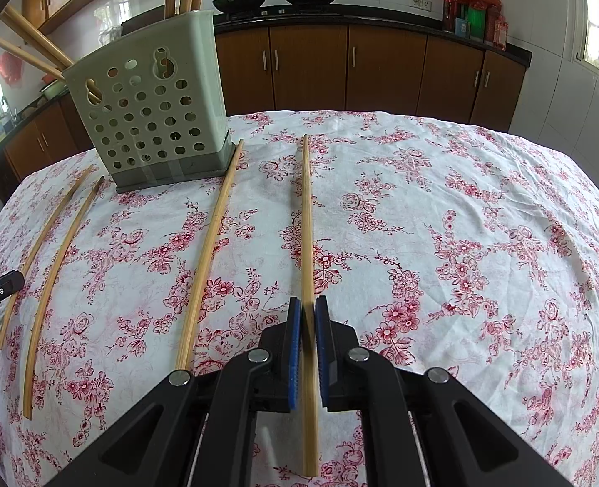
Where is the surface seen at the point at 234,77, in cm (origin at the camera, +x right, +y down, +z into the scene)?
(-33.7, -84.3, 108.7)

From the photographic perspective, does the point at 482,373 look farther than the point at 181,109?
No

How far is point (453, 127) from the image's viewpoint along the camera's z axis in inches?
11.26

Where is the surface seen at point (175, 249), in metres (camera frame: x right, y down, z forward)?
(-0.085, 0.004, 0.162)

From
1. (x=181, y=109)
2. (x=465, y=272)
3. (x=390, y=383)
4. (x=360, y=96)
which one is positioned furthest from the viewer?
(x=360, y=96)

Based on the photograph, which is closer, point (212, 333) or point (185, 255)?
point (212, 333)

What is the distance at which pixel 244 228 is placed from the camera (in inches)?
6.76

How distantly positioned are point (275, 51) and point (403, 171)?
1183mm

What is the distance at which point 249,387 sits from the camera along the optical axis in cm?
6.3

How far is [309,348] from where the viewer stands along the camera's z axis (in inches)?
4.48

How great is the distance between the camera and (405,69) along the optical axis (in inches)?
40.35

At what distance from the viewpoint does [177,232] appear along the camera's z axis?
17.2cm

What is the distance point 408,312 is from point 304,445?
8.6cm

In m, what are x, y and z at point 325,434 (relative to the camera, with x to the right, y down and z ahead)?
(0.011, 0.084, 0.090)

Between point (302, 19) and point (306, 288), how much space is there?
128.6 cm

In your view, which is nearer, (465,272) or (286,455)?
(286,455)

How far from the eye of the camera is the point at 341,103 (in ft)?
3.969

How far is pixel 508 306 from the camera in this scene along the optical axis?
11.9cm

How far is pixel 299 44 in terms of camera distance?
0.962 meters

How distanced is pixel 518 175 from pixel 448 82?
1.276 m

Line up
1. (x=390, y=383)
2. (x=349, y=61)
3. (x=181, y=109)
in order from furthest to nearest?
(x=349, y=61)
(x=181, y=109)
(x=390, y=383)

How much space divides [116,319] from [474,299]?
221 millimetres

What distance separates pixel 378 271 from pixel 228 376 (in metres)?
0.106
